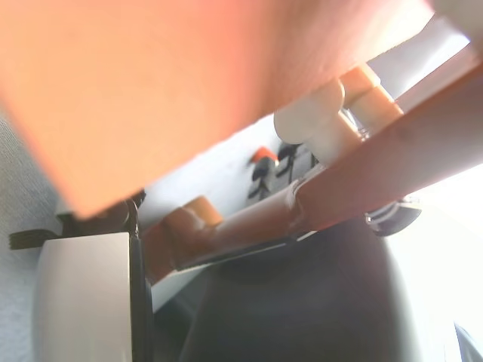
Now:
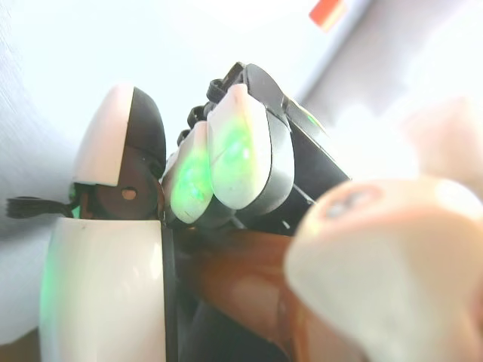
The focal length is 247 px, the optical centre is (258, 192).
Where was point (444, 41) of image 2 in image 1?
[415, 81]
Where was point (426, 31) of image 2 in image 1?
[396, 73]
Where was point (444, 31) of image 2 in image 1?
[413, 71]
